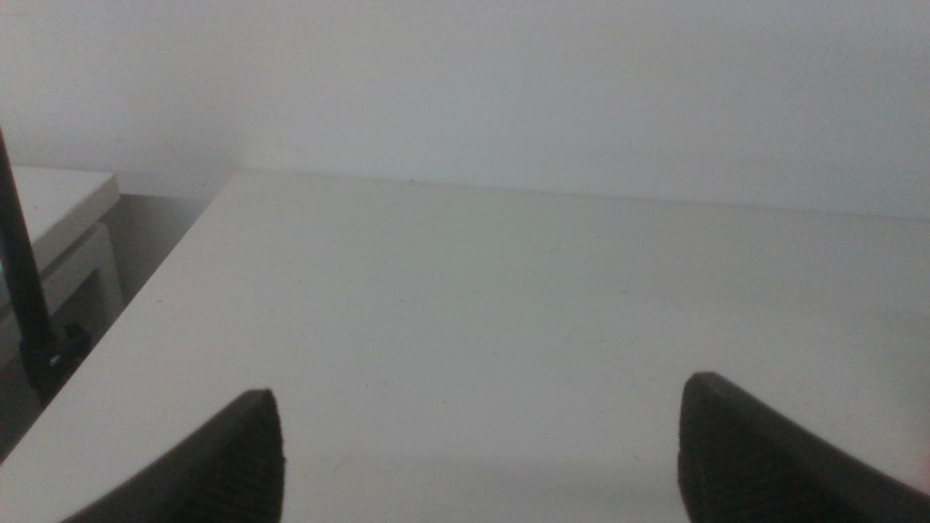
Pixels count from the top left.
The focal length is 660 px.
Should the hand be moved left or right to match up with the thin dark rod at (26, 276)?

Left

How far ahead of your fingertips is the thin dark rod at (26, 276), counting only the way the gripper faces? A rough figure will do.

About 27 centimeters

